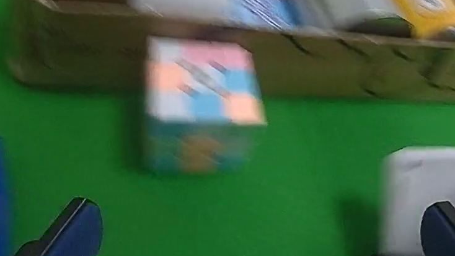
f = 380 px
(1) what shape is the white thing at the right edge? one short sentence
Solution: The part in view looks boxy with a rounded corner.
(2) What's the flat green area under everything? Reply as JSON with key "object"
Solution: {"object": "green table or mat surface"}
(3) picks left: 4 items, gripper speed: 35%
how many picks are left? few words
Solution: 4 items
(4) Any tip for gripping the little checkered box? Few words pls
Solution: grip opposite sides gently
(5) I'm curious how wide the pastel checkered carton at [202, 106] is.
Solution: That'd be about 0.064 m.
